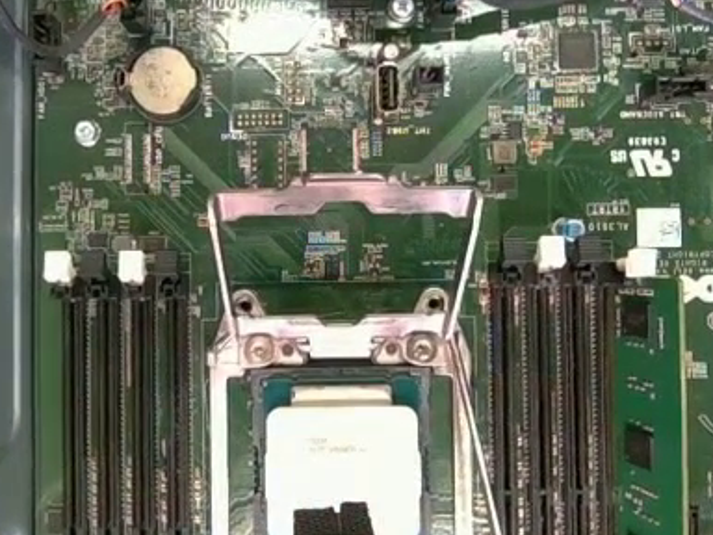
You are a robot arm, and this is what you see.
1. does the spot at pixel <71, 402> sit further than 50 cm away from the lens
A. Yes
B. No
B. No
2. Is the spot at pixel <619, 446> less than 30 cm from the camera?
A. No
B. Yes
B. Yes
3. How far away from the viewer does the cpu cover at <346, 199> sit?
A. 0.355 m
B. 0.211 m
B. 0.211 m
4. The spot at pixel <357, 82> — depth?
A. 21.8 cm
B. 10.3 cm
A. 21.8 cm
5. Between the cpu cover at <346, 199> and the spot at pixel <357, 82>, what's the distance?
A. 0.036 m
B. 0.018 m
A. 0.036 m
